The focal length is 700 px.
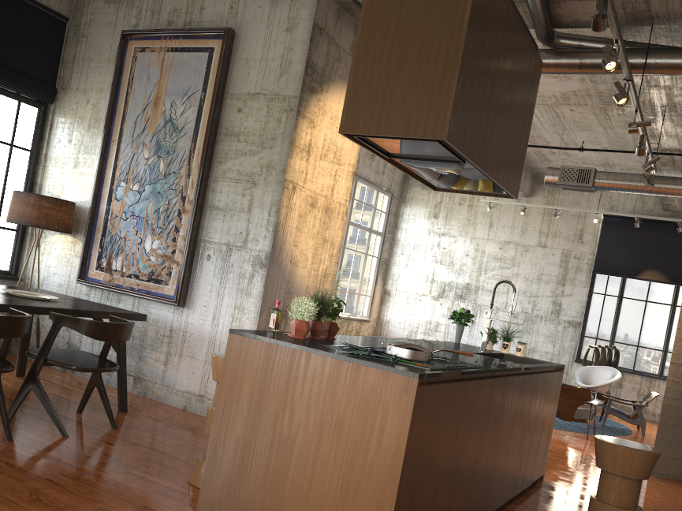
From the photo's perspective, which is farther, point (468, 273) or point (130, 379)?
point (468, 273)

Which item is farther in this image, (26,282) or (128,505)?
(26,282)

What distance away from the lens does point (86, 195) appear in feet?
28.4

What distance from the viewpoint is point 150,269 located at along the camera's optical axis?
7.93 meters

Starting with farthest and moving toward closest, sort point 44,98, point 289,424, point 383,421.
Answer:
point 44,98
point 289,424
point 383,421

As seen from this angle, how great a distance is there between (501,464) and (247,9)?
17.9ft

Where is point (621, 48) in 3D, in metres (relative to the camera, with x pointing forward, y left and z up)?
(5.52, -2.15, 1.59)

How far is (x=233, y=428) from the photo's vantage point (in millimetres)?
4105

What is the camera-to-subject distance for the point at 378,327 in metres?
18.8

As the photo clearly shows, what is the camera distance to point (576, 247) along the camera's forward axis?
16.7 metres

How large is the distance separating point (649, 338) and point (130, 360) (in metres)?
12.3

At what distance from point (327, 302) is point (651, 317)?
43.6 ft

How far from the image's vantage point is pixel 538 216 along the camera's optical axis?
17.2 m

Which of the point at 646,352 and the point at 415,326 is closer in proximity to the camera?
the point at 646,352

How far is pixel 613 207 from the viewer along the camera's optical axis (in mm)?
16465

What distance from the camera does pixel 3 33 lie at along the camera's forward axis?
8.36 metres

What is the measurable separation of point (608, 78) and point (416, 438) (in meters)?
8.11

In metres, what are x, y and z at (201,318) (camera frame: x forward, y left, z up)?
(7.60, 1.53, -0.70)

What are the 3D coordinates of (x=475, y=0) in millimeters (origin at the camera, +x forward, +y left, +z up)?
(3876, -726, 1374)

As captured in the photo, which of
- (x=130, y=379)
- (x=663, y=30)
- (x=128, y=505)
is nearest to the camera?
(x=128, y=505)

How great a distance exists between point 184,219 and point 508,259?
11.3m

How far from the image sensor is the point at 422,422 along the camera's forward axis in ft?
12.4

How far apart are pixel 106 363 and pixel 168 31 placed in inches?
160
